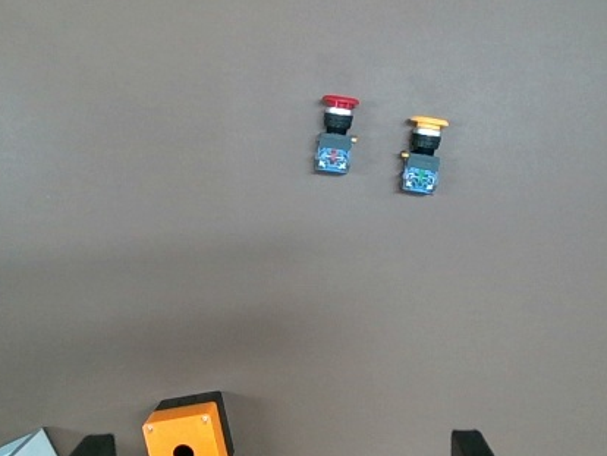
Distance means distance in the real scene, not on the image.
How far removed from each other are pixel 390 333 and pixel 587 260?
0.227 metres

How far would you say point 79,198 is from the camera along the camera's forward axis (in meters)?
0.622

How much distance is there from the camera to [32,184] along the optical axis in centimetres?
62.3

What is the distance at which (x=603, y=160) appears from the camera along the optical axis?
23.17 inches

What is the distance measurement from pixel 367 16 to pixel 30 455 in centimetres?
58.6

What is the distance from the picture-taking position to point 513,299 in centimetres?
61.0

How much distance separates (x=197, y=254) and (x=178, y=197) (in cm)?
6.5

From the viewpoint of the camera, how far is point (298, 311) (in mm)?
624

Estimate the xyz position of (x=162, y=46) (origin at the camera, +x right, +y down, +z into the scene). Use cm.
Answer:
(-14.8, -19.0, 60.0)

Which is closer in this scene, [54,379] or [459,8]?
[459,8]

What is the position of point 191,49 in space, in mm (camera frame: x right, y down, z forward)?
(-117, -187, 599)

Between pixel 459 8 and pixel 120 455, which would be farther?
pixel 120 455

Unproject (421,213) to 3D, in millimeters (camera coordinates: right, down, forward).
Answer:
(126, -16, 605)

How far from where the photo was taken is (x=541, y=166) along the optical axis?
593 millimetres

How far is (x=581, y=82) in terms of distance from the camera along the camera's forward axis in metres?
0.581

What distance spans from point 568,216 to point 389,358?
247mm

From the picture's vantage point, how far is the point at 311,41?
0.591m

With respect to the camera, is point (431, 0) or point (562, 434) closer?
point (431, 0)

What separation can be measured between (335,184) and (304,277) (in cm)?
10.7

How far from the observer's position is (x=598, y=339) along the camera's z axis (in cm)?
60.9

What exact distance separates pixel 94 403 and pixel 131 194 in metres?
0.244
